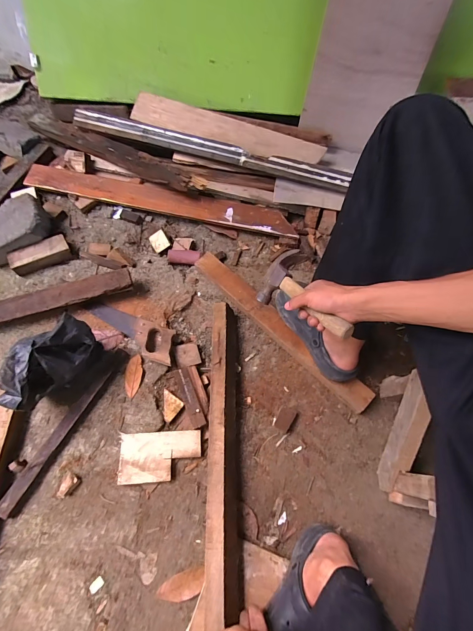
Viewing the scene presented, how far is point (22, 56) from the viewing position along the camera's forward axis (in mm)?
1168

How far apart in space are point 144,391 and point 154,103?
2.884 ft

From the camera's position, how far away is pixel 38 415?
0.71 metres

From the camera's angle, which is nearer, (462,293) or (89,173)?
(462,293)

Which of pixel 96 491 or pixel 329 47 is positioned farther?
pixel 329 47

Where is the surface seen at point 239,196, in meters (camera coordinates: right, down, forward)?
(0.011, -0.371, 0.951)

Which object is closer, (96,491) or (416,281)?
(416,281)

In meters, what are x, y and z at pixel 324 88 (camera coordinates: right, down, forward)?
(0.274, -0.706, 0.948)

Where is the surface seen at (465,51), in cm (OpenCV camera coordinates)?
(76.2, -87.7, 101.5)

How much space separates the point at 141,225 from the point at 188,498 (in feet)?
2.53

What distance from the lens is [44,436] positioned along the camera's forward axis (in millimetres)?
691

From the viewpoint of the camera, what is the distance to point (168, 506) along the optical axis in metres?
0.65

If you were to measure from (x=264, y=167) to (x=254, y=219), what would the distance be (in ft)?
0.52

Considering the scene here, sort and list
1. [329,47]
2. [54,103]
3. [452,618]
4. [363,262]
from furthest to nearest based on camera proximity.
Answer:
1. [54,103]
2. [329,47]
3. [363,262]
4. [452,618]

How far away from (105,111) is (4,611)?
134.7 centimetres

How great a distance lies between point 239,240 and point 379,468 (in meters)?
0.69

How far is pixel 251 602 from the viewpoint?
57.7cm

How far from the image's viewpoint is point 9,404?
0.57 meters

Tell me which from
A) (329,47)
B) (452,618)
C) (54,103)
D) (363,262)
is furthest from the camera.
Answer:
(54,103)

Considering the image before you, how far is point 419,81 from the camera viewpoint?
96.2cm

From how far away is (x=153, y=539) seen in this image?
2.041ft

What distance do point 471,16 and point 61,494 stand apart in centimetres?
174.8

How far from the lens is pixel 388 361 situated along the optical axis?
0.79m
